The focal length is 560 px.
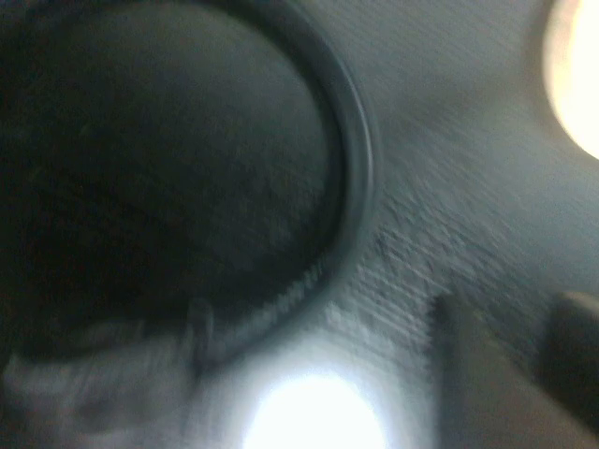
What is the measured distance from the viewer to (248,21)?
0.853ft

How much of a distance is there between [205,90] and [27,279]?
11.7cm

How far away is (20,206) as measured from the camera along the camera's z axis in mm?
252

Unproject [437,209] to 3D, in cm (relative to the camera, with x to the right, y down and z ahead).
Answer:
(7.3, -1.1, 28.5)

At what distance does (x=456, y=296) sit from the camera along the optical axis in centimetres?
29.1

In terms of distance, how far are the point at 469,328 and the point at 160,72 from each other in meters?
0.20

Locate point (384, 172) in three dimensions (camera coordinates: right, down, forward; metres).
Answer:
(0.045, -0.029, 0.279)

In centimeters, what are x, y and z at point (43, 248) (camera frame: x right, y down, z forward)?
(-11.1, 0.8, 25.5)

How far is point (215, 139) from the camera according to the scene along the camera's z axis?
0.27m

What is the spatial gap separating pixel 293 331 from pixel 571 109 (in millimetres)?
178

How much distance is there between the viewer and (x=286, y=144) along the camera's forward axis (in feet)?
0.89

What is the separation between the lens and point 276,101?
0.27 m

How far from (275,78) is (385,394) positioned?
0.17m

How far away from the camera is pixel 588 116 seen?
28.7 centimetres

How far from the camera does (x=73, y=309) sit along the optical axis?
0.844 ft

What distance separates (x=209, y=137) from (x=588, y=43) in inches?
7.56

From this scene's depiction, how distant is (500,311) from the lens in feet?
0.97

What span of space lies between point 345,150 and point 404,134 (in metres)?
0.03
